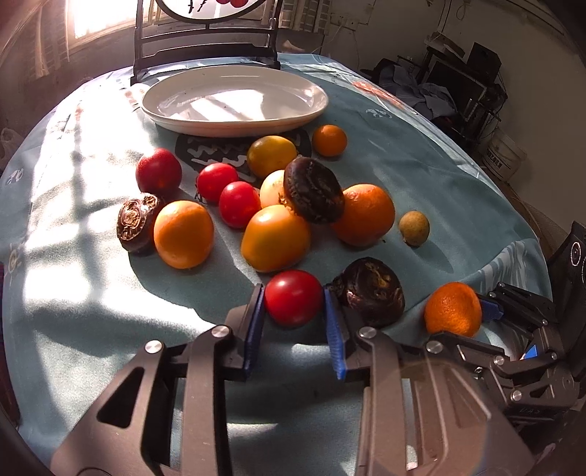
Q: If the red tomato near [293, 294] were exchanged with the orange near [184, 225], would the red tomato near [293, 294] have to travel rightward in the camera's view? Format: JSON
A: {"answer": "no"}
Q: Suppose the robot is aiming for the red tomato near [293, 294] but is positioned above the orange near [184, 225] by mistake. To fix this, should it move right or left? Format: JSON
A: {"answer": "right"}
